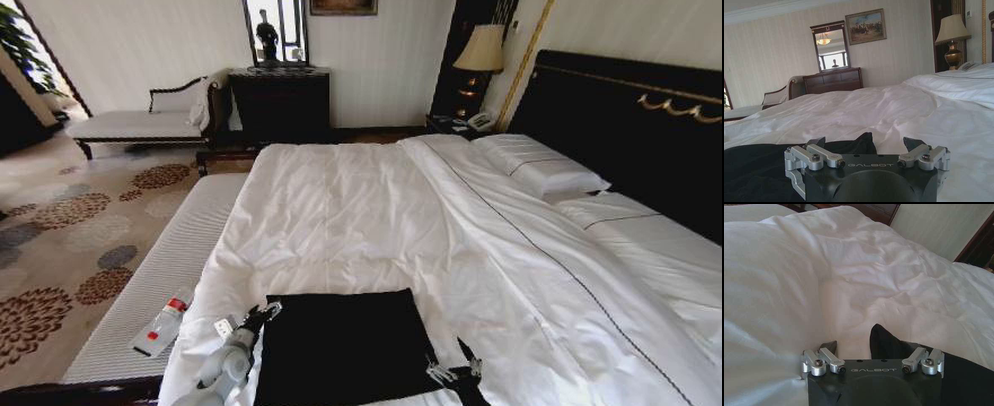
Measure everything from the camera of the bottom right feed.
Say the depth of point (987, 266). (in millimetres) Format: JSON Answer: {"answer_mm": 2187}
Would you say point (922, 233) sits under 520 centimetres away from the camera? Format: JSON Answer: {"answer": true}
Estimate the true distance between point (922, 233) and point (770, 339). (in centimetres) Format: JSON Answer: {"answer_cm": 357.1}
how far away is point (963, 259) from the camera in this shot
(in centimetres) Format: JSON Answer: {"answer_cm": 322.6}
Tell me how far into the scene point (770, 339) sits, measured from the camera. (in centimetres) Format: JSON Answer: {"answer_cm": 13.0}
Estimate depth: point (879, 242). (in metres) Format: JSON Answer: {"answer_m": 0.712}
